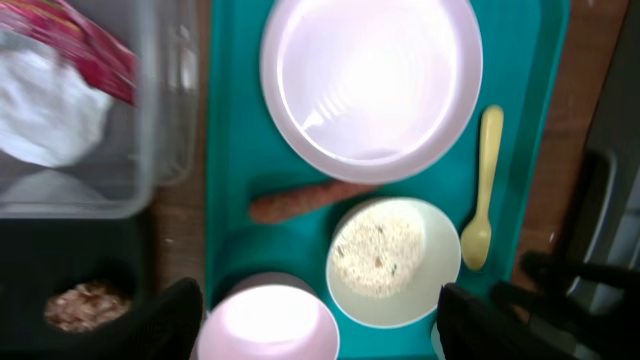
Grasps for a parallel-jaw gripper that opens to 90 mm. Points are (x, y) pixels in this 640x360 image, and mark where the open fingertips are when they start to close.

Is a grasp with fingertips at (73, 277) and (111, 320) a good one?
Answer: Yes

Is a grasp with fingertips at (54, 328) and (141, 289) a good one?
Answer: Yes

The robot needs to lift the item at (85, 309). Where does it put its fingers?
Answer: [[78, 270], [117, 320]]

